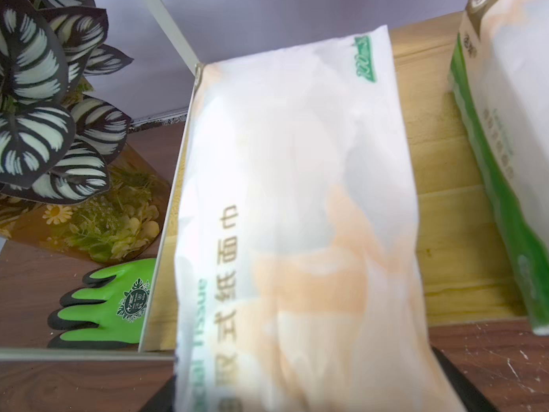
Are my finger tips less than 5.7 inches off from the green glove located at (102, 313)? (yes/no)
No.
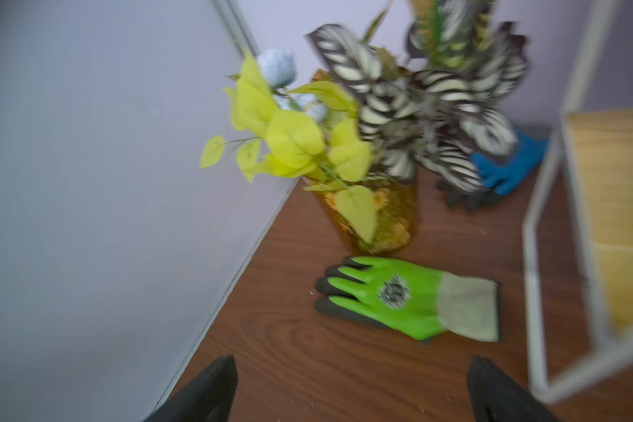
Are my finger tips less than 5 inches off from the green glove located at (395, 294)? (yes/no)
No.
